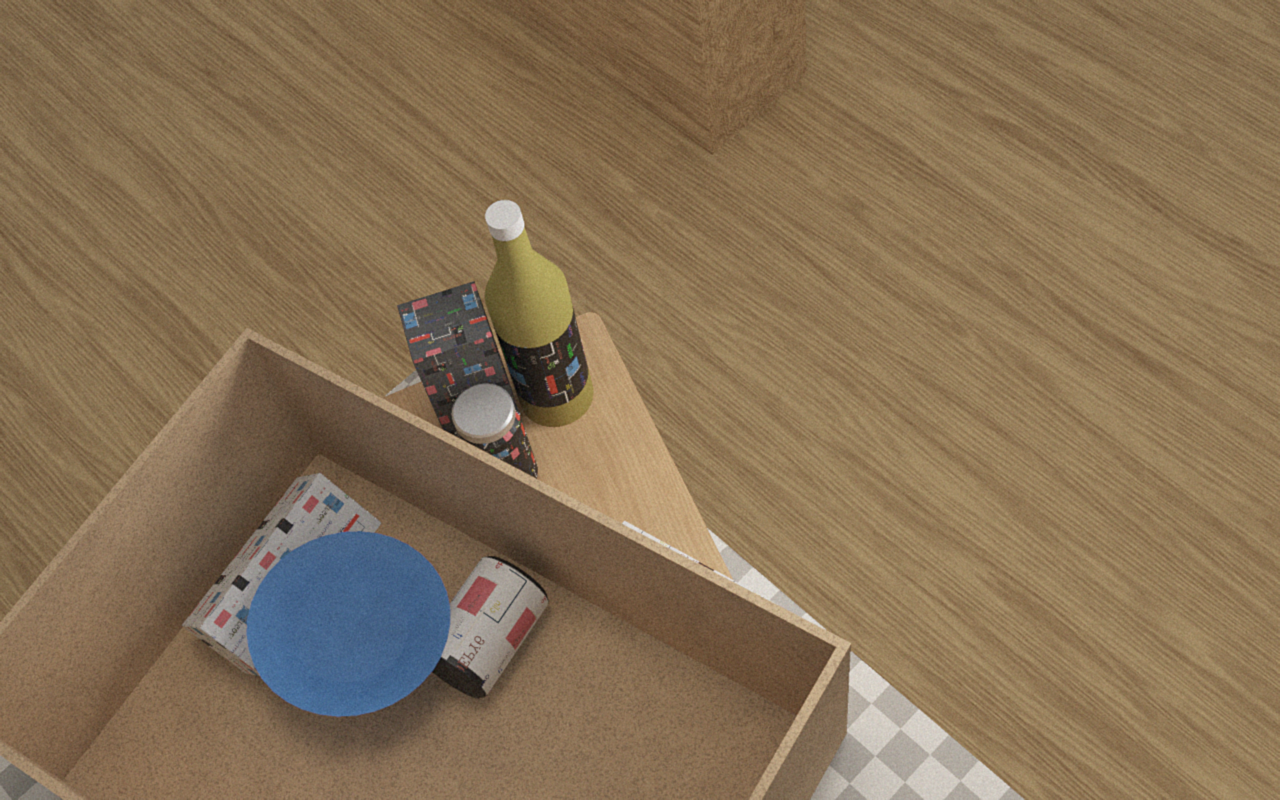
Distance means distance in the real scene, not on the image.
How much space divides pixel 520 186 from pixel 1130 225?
1.01 metres

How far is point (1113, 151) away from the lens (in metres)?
2.52

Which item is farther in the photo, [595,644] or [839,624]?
[839,624]

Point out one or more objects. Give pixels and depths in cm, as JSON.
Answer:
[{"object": "bottle", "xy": [535, 325], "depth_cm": 135.4}, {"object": "jar", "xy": [494, 426], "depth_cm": 136.6}]

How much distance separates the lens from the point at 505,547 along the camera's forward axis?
1420mm

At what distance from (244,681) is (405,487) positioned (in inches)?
9.14

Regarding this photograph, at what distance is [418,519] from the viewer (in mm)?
1473

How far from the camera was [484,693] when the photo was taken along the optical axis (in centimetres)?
133.8

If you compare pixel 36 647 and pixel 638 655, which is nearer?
pixel 36 647

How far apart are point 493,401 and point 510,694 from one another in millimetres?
267

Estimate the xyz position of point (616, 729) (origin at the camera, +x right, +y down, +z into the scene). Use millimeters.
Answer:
(-21, 293, 1347)

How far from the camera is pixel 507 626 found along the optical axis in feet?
4.40

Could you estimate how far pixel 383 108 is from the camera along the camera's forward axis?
8.965ft

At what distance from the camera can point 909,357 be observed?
236.0 cm

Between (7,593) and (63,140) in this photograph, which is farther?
(63,140)

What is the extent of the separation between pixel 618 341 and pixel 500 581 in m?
1.11

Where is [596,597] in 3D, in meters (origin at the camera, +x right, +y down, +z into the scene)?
(-0.040, 0.181, 1.386)

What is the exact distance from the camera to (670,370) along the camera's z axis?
2393 mm
